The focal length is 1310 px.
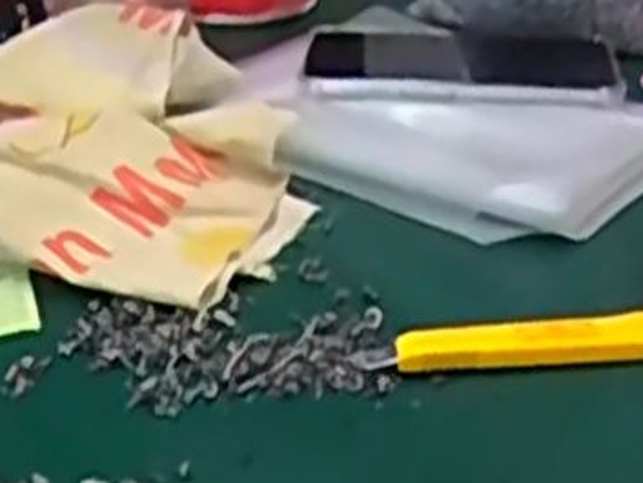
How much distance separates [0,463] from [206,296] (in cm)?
12.0

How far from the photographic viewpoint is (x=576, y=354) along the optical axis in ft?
1.634

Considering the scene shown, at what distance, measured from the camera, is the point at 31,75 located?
2.163 ft

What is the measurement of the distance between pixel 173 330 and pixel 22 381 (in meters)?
0.062

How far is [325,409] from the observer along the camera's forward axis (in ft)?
1.586

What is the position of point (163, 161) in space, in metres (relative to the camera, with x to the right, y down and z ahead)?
(-0.075, -0.038, 0.628)

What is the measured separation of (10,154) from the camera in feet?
1.932

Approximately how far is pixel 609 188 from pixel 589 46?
200 millimetres

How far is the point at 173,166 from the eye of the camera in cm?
63.2

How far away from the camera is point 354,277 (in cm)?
55.6

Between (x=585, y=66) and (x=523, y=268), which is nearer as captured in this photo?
(x=523, y=268)

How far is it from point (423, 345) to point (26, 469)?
0.151 meters

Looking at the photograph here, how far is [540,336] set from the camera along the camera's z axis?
50.0cm

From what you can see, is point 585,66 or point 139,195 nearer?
point 139,195

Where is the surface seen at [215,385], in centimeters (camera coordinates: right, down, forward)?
(-3.9, 5.4, 49.3)

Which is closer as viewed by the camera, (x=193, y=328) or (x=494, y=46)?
(x=193, y=328)

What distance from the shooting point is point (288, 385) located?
0.493m

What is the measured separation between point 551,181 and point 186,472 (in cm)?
23.3

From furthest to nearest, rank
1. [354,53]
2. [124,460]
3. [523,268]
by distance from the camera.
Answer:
[354,53]
[523,268]
[124,460]

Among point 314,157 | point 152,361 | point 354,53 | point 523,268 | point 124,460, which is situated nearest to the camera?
point 124,460

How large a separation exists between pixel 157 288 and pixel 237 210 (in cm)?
7.0

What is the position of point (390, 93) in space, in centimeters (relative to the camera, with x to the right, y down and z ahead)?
(3.7, -7.7, 68.6)

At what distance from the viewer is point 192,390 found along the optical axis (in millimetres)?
492
